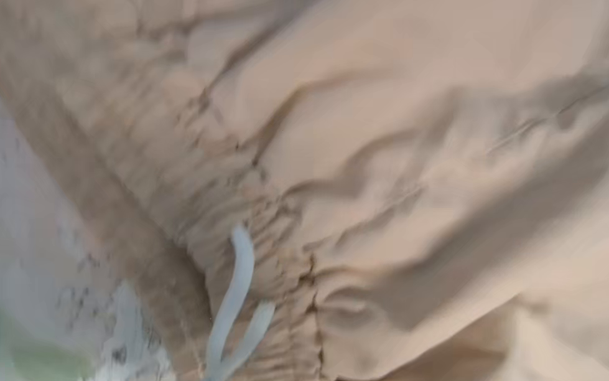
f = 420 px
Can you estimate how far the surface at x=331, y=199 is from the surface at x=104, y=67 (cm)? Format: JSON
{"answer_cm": 10.4}
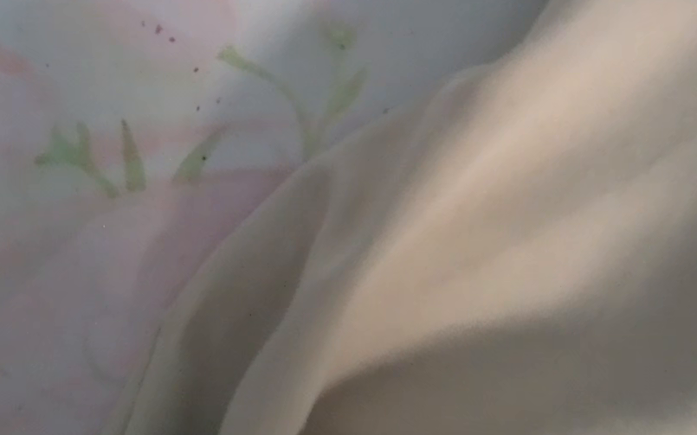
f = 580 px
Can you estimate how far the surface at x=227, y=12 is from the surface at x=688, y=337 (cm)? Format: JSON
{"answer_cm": 8.8}
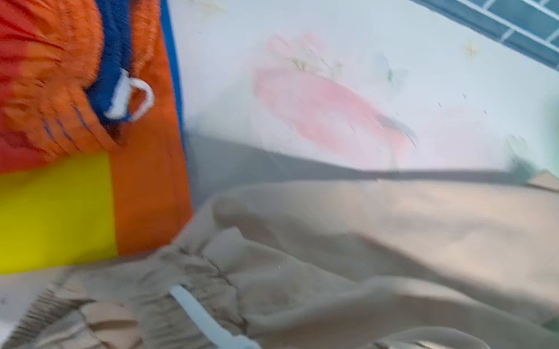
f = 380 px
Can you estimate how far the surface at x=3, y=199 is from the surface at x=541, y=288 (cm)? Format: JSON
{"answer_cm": 45.0}
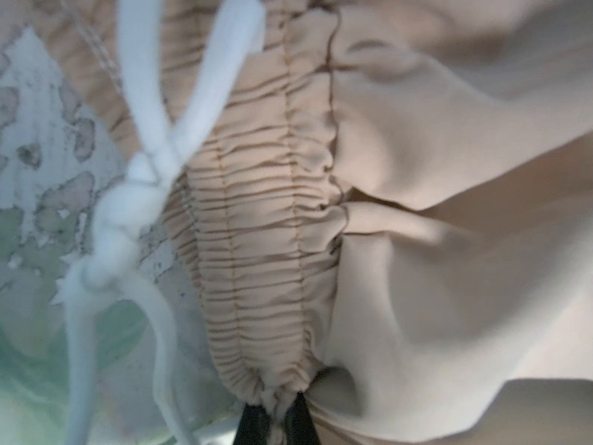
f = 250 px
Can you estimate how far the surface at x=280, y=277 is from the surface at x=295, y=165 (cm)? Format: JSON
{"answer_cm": 3.0}
